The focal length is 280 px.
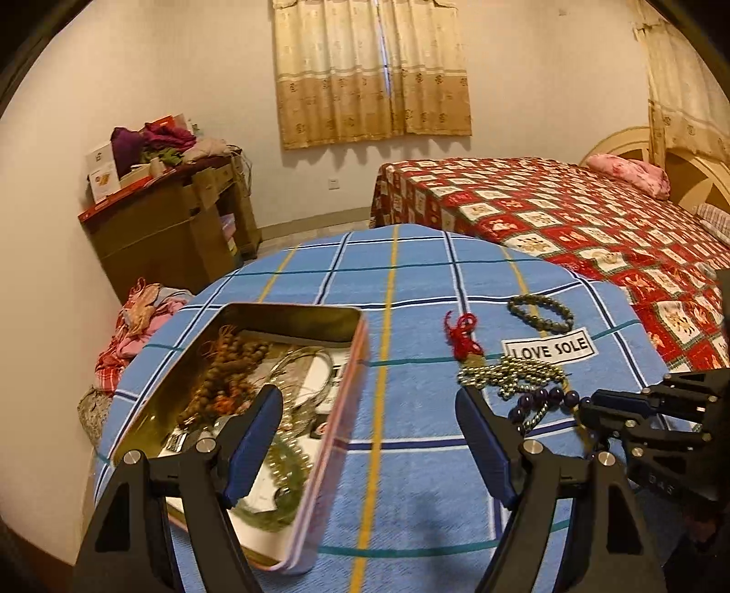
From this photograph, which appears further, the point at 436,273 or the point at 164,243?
the point at 164,243

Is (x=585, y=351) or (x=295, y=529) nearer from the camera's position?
(x=295, y=529)

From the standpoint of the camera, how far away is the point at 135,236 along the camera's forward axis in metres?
0.852

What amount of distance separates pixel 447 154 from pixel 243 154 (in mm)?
1635

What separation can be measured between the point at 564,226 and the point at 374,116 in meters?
1.821

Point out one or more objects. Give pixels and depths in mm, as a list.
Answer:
- red patterned quilt (570, 219): 473 mm
- open pink tin (320, 456): 133 mm

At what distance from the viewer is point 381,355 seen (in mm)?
247

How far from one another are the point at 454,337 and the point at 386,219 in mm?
1257

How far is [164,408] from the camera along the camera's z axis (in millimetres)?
176

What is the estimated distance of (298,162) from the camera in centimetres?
186.9

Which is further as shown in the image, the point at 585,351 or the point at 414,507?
the point at 585,351

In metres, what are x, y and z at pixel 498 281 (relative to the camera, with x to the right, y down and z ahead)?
(0.152, -0.039, 0.303)

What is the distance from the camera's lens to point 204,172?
3.062ft

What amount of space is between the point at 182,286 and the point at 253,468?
50.38 inches

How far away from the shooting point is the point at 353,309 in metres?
0.229

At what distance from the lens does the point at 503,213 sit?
0.530 m

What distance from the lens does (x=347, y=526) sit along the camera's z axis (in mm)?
133

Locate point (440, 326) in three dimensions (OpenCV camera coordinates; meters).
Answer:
(0.069, 0.011, 0.263)
